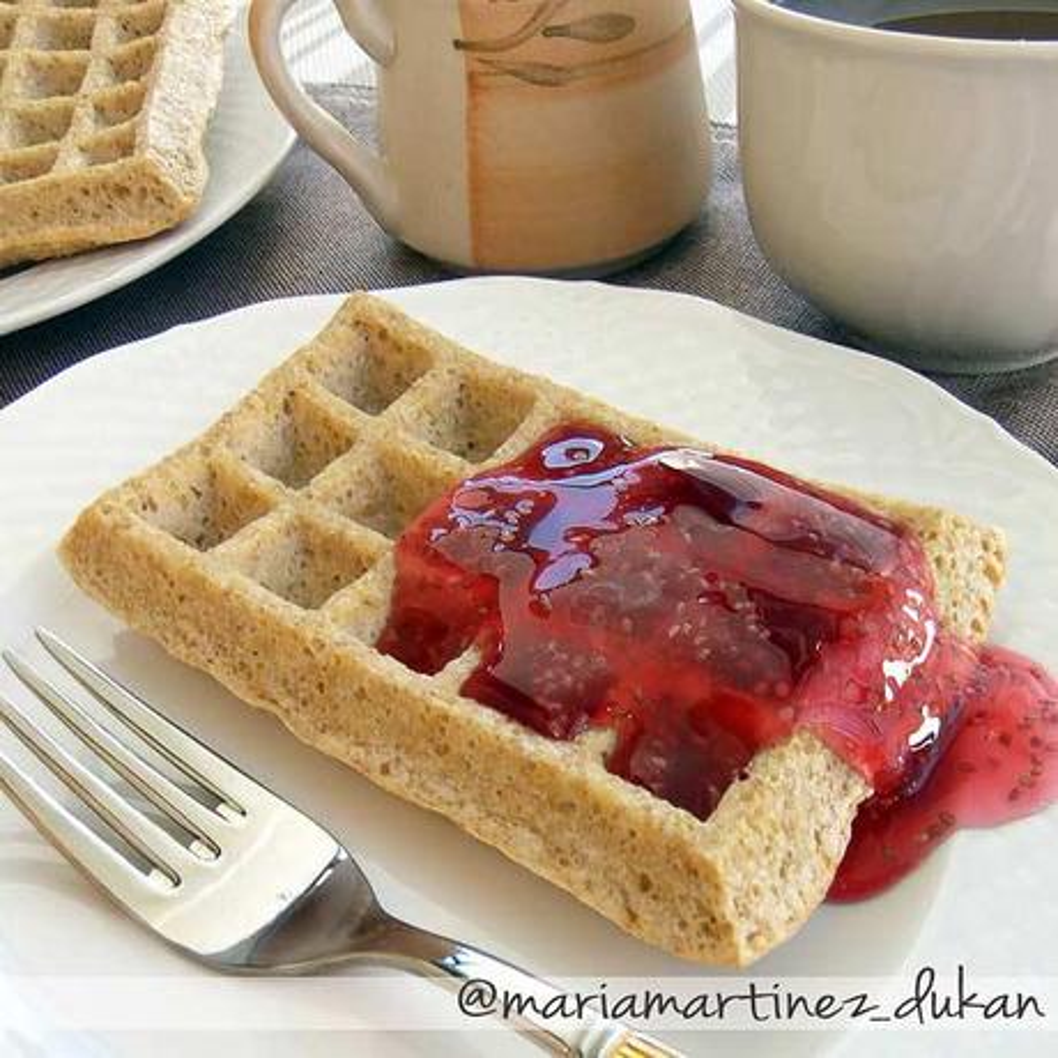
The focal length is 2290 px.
- width of the waffle located at 318,619 in scene (cm): 8.1
- depth at the waffle located at 318,619 (cm): 42.3
